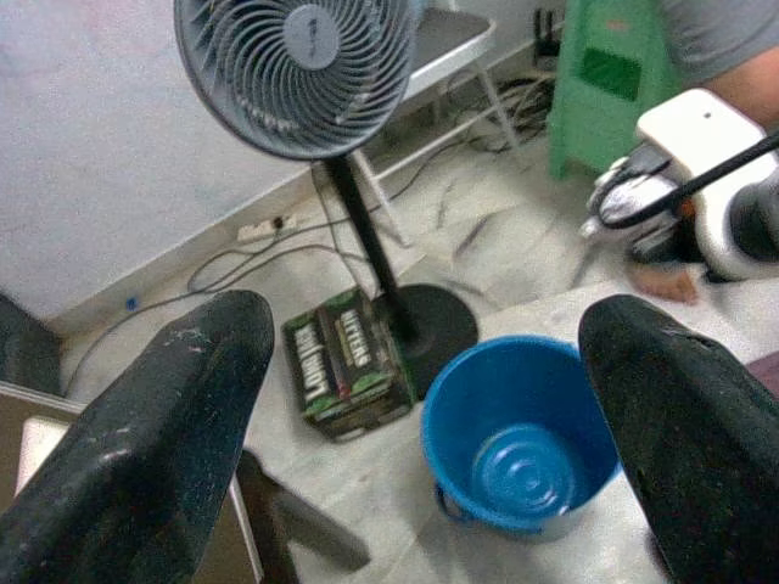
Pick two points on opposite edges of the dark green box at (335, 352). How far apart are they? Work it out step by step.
Physical span ~ 25.4 cm
Edge pixels: (316, 309), (371, 428)
Span in pixels = sqrt((371 - 316)**2 + (428 - 309)**2) = 131 px
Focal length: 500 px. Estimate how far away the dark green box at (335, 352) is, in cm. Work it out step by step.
Depth = focal length * physical span / span in pixels = 500 * 25.4 / 131 = 96.9 cm
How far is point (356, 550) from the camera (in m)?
0.773
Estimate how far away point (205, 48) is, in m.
0.488
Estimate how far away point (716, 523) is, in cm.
6.3
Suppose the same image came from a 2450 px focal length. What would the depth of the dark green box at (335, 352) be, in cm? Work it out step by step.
Depth = focal length * physical span / span in pixels = 2450 * 25.4 / 131 = 475.0 cm
